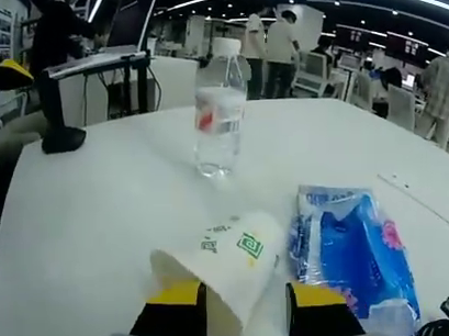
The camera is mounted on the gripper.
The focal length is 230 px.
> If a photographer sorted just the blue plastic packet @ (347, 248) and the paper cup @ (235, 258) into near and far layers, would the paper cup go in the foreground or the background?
the foreground
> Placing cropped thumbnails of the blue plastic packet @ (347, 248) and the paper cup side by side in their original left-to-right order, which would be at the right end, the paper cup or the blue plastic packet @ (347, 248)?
the blue plastic packet
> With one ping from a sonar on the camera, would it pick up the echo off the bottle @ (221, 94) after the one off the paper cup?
yes
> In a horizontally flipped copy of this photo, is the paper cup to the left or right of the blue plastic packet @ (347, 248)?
right
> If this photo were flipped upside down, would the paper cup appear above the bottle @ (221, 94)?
yes
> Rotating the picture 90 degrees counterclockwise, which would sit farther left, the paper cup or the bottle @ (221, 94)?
the bottle
